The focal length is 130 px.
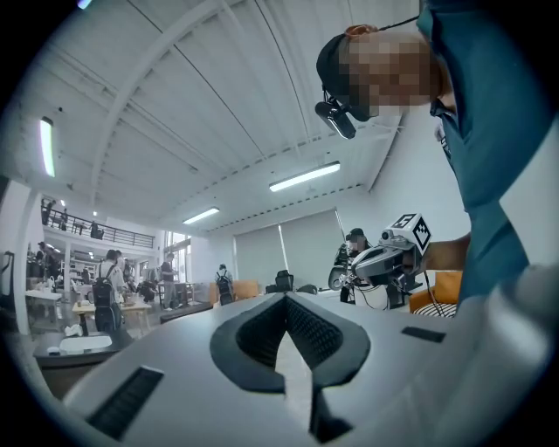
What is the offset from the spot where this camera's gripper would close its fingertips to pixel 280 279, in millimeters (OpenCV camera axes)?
(-7, 1402, 3164)

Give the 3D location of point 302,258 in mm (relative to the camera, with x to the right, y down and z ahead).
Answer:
(615, 984, 3612)

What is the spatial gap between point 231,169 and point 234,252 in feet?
9.66

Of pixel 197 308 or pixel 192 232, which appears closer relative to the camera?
pixel 197 308

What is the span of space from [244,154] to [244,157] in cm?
6.5

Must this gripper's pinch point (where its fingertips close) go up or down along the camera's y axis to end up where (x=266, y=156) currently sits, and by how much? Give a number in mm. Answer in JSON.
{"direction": "up", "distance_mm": 1085}

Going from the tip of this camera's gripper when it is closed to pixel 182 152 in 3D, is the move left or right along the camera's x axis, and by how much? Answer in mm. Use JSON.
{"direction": "left", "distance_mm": 1346}

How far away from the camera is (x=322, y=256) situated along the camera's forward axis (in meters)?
3.48

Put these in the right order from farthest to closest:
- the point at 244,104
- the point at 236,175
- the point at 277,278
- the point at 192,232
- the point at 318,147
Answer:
the point at 192,232, the point at 277,278, the point at 236,175, the point at 318,147, the point at 244,104

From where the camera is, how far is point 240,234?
4258 millimetres

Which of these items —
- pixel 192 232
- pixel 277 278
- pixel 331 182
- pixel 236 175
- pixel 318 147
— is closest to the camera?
pixel 318 147

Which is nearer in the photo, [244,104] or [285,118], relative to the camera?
[244,104]

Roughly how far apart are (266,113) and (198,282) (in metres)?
5.25

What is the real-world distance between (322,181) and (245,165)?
1.69 m

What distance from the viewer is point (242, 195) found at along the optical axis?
9.083ft

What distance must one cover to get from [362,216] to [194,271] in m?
5.98

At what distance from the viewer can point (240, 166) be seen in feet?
6.46

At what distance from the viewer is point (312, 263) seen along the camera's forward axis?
3.53 metres

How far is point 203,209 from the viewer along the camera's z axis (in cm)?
297.6

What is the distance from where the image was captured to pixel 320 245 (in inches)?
138.87

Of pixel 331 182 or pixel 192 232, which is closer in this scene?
pixel 331 182

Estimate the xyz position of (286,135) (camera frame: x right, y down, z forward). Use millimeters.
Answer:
(70, -1183, 1570)

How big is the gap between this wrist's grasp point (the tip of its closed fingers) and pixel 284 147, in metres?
2.02

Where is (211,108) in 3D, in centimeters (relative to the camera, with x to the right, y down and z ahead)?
(-72.2, -121.3, 102.4)

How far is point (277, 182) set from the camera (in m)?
1.94

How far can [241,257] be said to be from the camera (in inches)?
162.49

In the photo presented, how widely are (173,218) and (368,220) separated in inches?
206.83
